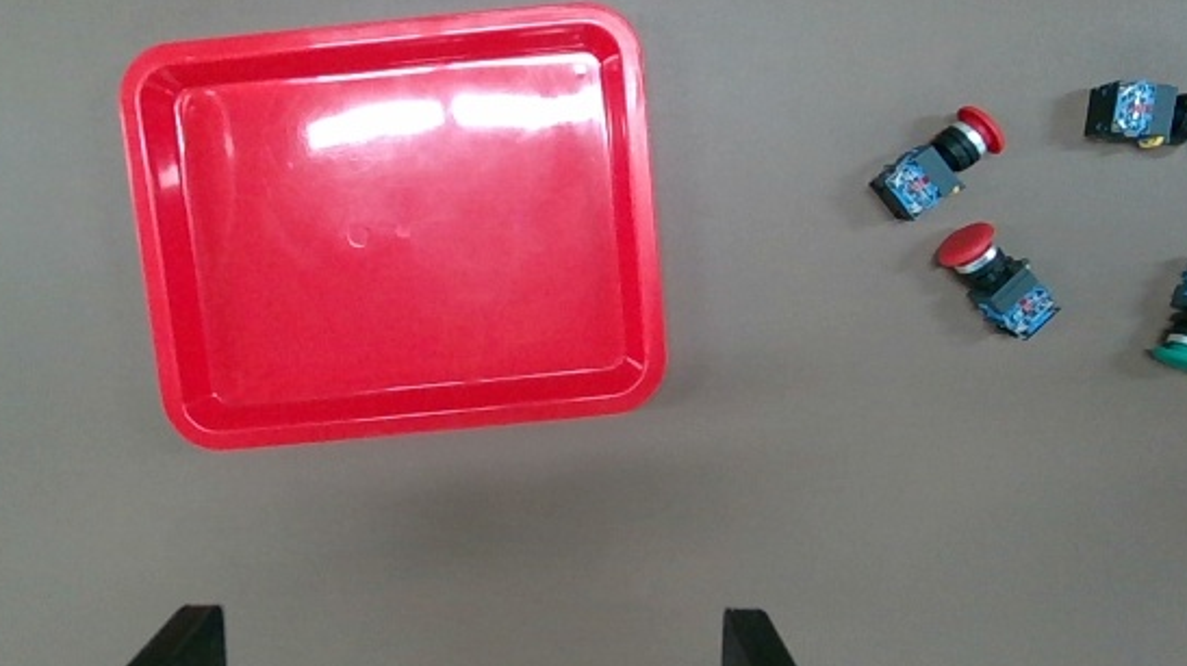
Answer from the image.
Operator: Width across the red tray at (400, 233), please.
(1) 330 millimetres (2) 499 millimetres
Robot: (1)
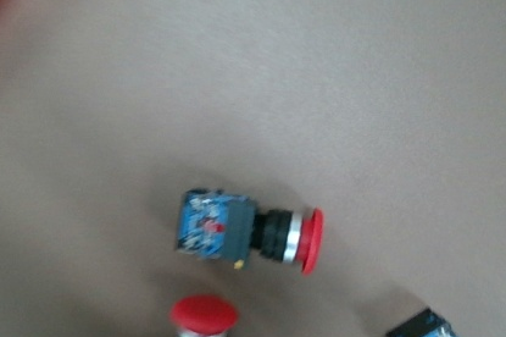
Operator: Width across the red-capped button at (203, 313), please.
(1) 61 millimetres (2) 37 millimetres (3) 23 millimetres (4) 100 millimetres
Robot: (2)
